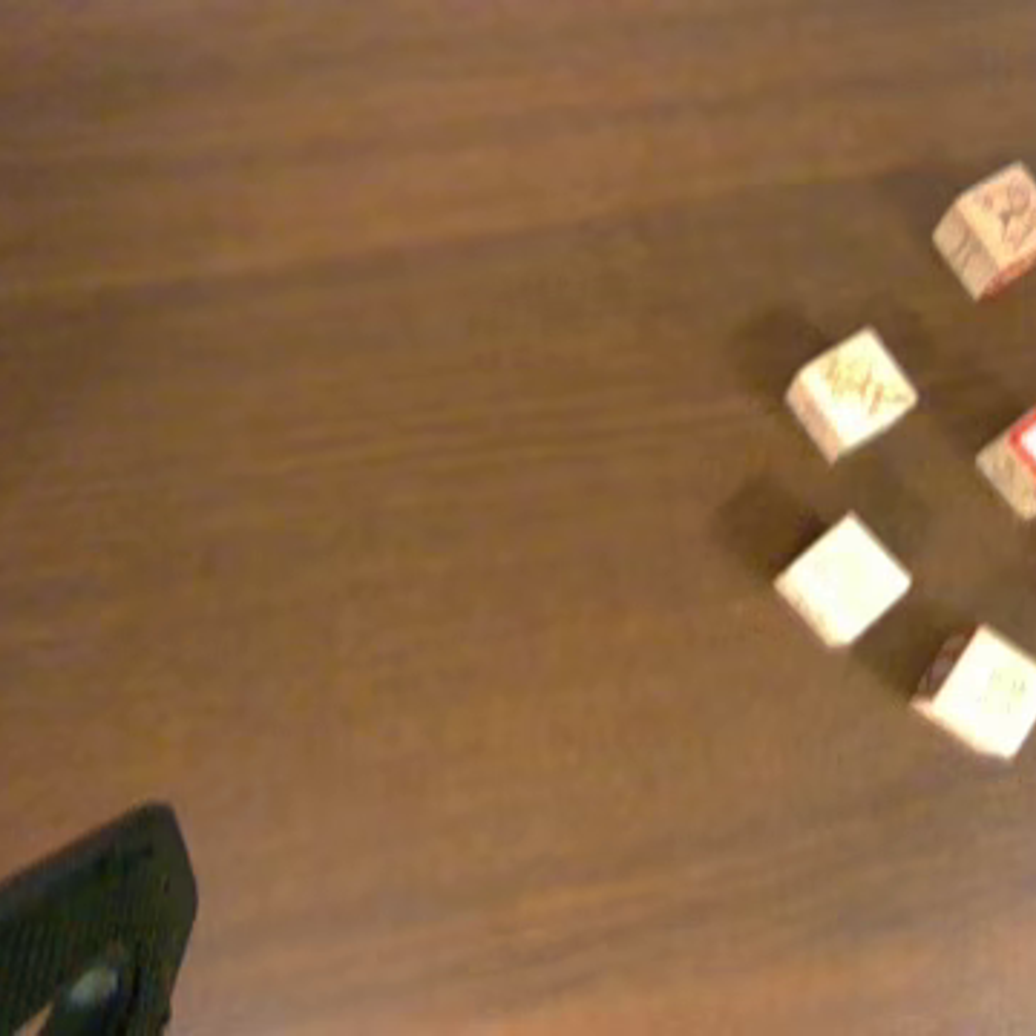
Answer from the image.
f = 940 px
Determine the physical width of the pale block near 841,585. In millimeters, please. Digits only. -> 35
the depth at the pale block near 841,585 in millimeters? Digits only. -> 306
